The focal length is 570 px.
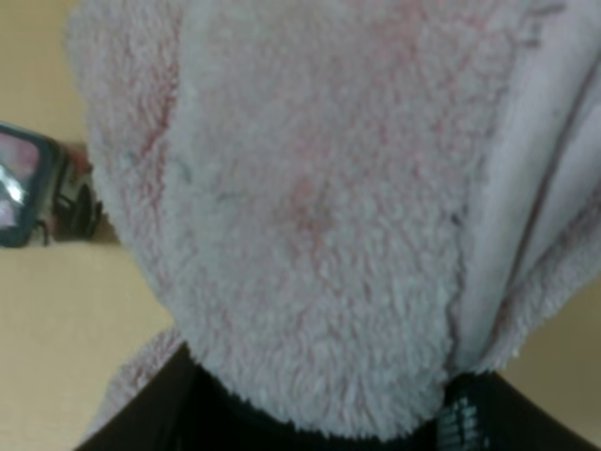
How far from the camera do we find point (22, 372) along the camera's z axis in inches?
10.96

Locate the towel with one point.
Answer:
(310, 188)

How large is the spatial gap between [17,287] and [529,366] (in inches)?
10.13

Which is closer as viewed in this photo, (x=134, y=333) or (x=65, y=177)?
(x=65, y=177)

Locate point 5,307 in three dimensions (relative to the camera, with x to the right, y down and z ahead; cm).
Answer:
(-14.4, 3.9, 28.0)

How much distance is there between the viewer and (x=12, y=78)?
28.8cm

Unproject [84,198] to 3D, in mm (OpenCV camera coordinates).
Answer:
(-92, -12, 244)

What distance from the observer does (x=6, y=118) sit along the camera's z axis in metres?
0.285

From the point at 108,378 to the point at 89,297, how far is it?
40 millimetres

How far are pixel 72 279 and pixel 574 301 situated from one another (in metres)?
0.252

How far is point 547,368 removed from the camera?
29.4 centimetres

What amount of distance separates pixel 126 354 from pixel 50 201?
10.0 cm

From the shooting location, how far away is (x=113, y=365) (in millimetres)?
281

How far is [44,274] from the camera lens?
282 millimetres

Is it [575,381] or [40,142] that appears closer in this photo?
[40,142]

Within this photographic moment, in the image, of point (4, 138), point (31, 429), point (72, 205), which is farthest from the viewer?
point (31, 429)

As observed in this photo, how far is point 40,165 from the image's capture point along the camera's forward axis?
0.208 metres

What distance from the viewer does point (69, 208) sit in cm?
23.1
